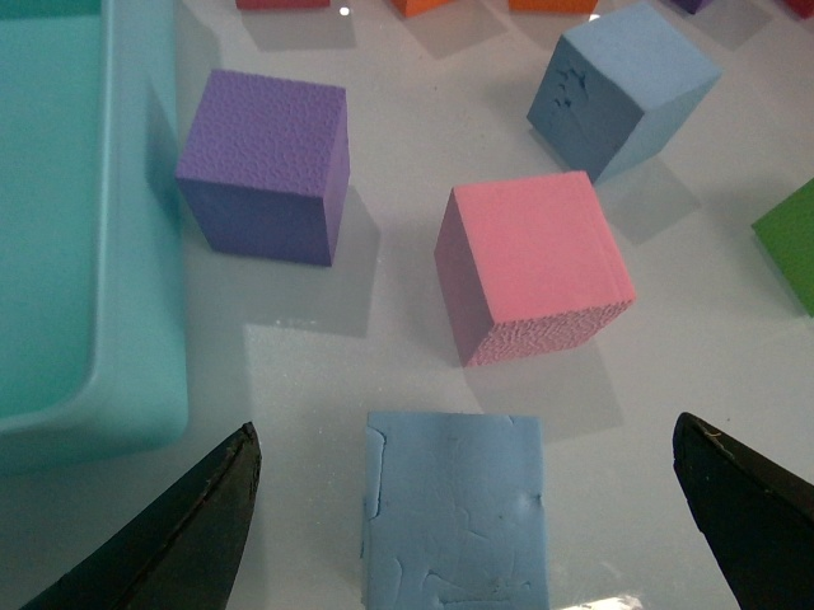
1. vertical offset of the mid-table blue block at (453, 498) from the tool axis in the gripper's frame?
Down: 6.0 centimetres.
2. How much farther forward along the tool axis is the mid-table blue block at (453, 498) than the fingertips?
3.0 centimetres.
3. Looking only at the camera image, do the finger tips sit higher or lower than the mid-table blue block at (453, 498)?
Higher.
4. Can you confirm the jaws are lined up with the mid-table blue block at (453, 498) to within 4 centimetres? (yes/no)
No.
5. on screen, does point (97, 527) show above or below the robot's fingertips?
Below.
